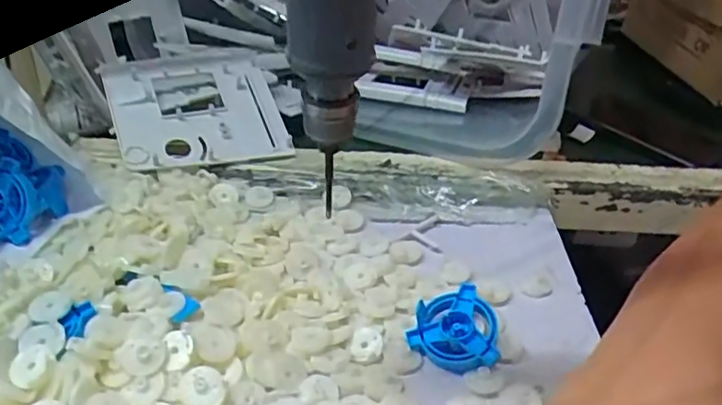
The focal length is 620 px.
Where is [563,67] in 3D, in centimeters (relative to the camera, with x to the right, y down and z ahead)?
(15.8, -10.5, 48.0)

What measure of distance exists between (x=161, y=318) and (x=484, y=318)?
19.5cm

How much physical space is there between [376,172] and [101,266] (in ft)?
0.79

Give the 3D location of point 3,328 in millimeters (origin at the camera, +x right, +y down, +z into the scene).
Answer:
(-200, 70, 344)

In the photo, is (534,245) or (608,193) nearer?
(534,245)

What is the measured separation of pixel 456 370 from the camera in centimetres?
36.1

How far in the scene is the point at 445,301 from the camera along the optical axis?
0.38 metres

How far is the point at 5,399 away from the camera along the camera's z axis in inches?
12.28

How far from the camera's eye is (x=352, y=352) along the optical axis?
1.202 feet

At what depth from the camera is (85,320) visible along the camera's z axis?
0.36m

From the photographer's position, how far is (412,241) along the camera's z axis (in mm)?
466

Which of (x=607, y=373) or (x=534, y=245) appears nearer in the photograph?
(x=607, y=373)

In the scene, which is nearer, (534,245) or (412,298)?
(412,298)

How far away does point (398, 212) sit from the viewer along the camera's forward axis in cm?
51.2

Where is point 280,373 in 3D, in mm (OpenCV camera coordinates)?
(-46, 97, 351)

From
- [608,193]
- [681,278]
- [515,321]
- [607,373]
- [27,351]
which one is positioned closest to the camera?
[607,373]

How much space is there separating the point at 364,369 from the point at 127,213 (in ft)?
0.69

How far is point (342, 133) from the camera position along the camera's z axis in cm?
25.6

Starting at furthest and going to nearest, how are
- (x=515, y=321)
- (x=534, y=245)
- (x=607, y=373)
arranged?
(x=534, y=245), (x=515, y=321), (x=607, y=373)

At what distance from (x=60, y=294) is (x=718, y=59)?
0.62 m

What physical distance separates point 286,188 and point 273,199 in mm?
20

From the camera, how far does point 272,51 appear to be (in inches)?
26.15

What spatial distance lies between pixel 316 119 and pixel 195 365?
0.556ft
